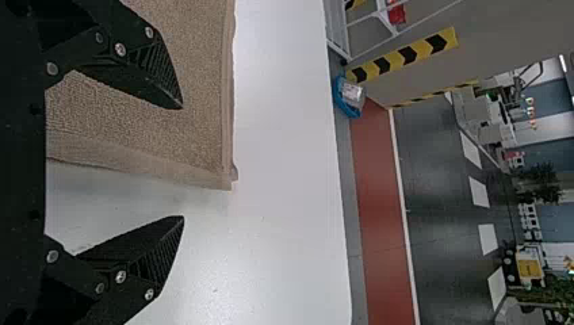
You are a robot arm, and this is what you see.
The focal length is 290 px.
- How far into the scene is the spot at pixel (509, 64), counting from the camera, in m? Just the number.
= 2.154
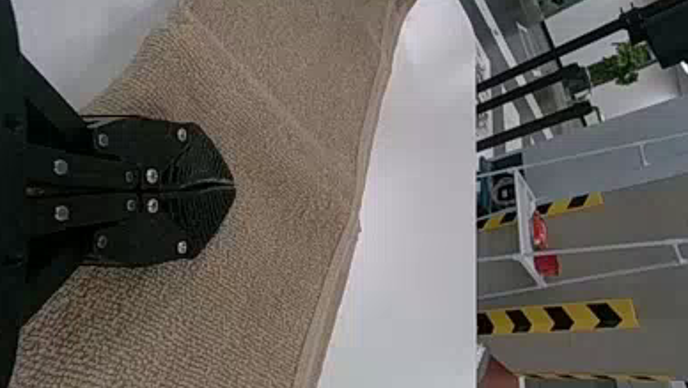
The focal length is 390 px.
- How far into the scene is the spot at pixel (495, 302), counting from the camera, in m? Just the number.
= 2.078
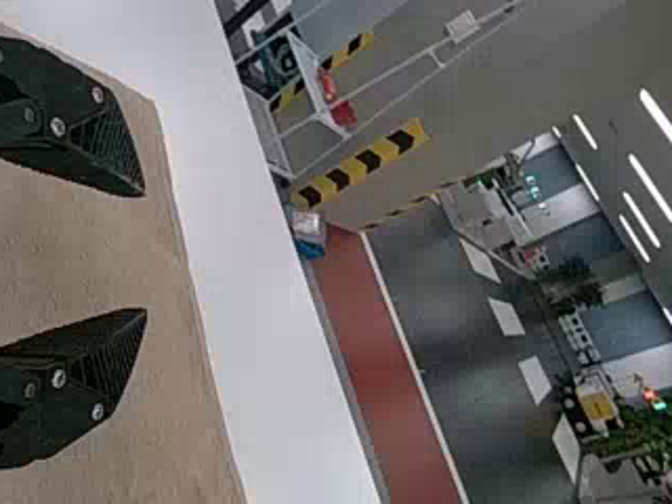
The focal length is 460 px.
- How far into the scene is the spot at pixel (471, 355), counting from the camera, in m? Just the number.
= 4.391
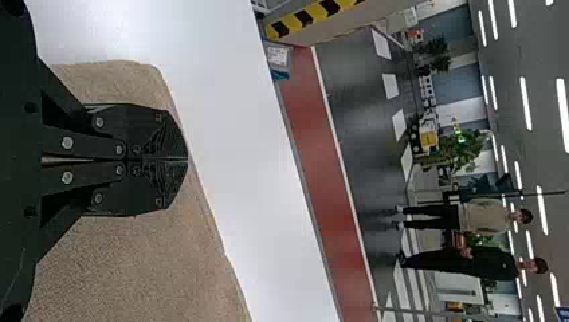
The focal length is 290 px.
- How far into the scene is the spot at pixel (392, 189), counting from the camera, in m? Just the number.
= 5.099
